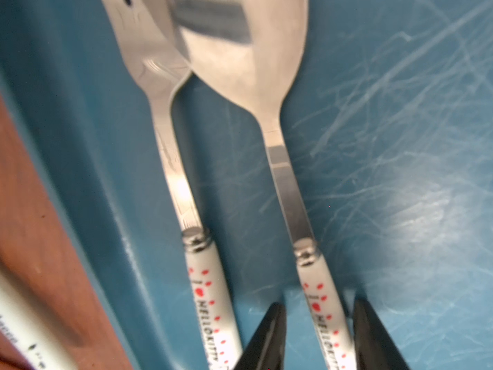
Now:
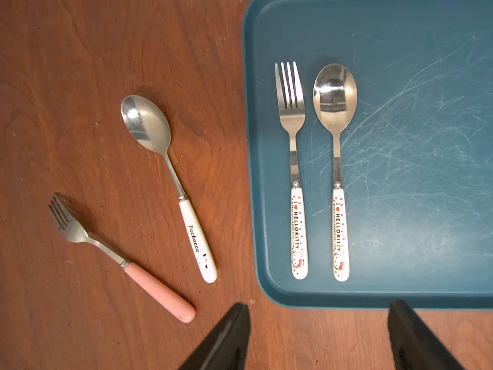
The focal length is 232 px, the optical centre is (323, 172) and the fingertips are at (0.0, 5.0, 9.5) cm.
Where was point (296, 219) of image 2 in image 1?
[206, 317]
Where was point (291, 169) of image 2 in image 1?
[174, 201]
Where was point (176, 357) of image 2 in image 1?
out of view
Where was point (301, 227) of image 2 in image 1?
[227, 337]
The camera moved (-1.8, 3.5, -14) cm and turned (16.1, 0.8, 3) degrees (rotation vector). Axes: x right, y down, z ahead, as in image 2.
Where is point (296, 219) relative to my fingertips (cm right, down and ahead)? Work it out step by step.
Match in image 1: (206, 317)
Lens distortion: small
Corrected for the turn = (206, 317) rotated by (-16.1, -0.8, -3) degrees = (181, 441)
Disparity in y = 441 - 219 = 222 px
Pixels from centre = 441 - 172 = 269 px
Depth = (focal length · move down - pixels from centre · move ahead) / disparity = (232 · 3.5 - 269 · (-14)) / 222 = (812 - (-3766)) / 222 = 4578 / 222 = 20.6 cm
Right of the camera ≈ -2.4 cm
Down from the camera ≈ 3.8 cm
Offset = (right, down, depth) - fingertips = (-2.4, 3.8, 20.6) - (0.0, 5.0, 9.5) = (-2.4, -1.2, 11.1) cm
Between the fingers? no
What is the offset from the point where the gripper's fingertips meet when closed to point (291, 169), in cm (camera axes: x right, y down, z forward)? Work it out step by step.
Match in image 1: (174, 201)
Lens distortion: small
Corrected for the turn = (174, 201) rotated by (-16.1, -0.8, -3) degrees = (160, 281)
Disparity in x = 160 - 291 = -131 px
Pixels from centre = 160 - 323 = -163 px
Depth = (focal length · move right - pixels from centre · move ahead) / disparity = (232 · (-1.8) - (-163) · (-14)) / (-131) = (-417.6 - 2282) / (-131) = -2699.6 / (-131) = 20.6 cm
Right of the camera = (x - centre x) · depth / focal length = (291 - 323) · 20.6 / 232 = -2.8 cm
Down from the camera = (y - centre y) · depth / focal length = (169 - 172) · 20.6 / 232 = -0.3 cm
Offset = (right, down, depth) - fingertips = (-2.8, -0.3, 20.6) - (0.0, 5.0, 9.5) = (-2.8, -5.3, 11.1) cm
Between the fingers? no
